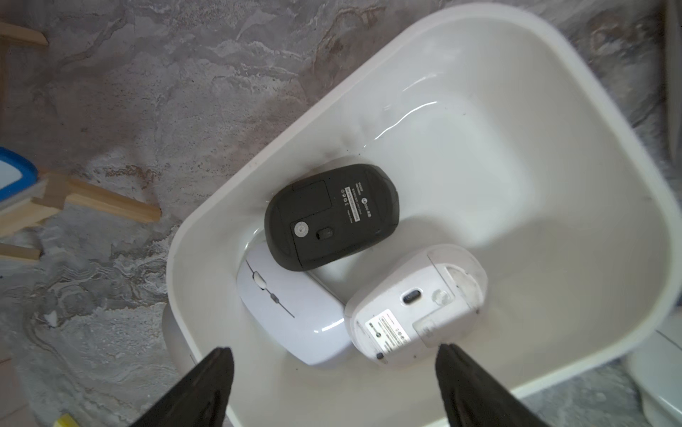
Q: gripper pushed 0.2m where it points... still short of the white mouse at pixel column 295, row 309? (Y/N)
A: N
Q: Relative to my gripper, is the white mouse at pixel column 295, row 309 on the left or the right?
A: left
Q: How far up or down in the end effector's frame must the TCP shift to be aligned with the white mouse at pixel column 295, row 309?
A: 0.050m down
